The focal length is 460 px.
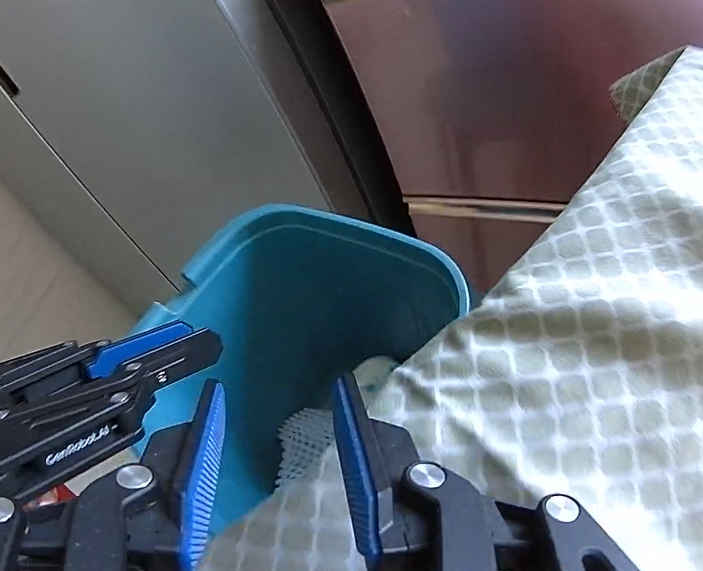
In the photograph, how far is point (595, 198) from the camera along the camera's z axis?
163 mm

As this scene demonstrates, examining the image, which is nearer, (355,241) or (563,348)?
(563,348)

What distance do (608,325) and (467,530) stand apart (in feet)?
0.313

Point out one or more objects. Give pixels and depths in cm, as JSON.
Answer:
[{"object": "green patterned cloth", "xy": [643, 324], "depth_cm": 12.7}]

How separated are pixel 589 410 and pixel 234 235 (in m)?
0.260

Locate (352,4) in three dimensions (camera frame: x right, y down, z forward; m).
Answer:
(0.012, -0.293, 0.415)

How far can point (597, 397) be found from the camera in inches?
4.80

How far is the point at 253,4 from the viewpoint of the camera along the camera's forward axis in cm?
40.1

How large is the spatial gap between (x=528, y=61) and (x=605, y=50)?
0.276 feet

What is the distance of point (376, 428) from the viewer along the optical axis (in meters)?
0.101

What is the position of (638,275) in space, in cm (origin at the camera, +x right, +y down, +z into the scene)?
(10.2, -0.3, 13.7)

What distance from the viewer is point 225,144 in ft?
1.754

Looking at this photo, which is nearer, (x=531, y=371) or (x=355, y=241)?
(x=531, y=371)

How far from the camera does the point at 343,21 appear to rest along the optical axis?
0.435 meters

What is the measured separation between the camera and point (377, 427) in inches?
3.99

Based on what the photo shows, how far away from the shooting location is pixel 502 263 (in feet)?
2.174

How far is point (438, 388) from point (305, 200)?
1.526 feet

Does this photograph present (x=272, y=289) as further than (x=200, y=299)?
Yes
